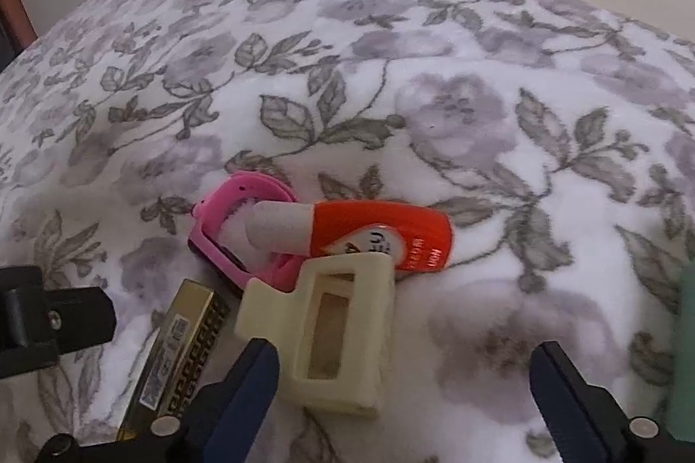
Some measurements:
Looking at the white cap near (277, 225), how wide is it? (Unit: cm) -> 1.9 cm.
